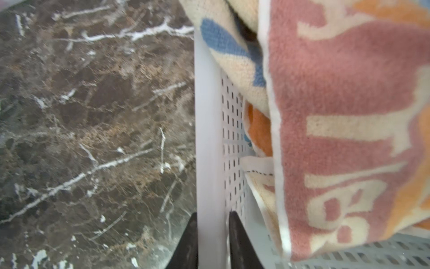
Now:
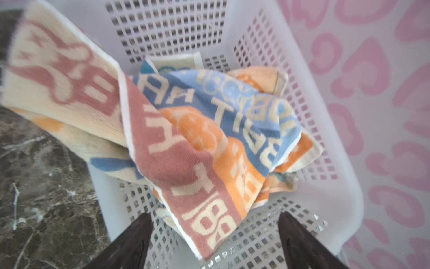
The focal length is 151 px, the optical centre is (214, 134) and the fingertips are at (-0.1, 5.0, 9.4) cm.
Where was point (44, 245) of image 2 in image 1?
[184, 195]
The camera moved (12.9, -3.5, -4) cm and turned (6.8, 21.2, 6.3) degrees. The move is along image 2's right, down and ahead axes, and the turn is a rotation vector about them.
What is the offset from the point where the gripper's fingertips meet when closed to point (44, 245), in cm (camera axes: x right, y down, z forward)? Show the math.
Match in image 1: (184, 195)
Lens distortion: small
Corrected for the turn = (184, 195) rotated by (-6.8, -21.2, -6.3) degrees = (124, 236)
Disparity in x = 124 − 44 = 80 px
Pixels from centre = 124 − 214 = -90 px
Depth = (focal length × move right − pixels from centre × move ahead) ÷ disparity = (151 × 12.9 − (-90) × (-4)) ÷ 80 = (1947.9 − 360) ÷ 80 = 1587.9 ÷ 80 = 19.8 cm
Right of the camera ≈ -22.5 cm
Down from the camera ≈ 13.6 cm
From the fingertips = (right, down, depth) − fingertips = (-22.5, 13.6, 19.8) − (-0.1, 5.0, 9.4) = (-22.4, 8.6, 10.4) cm
Is that point where the fingertips would close? no
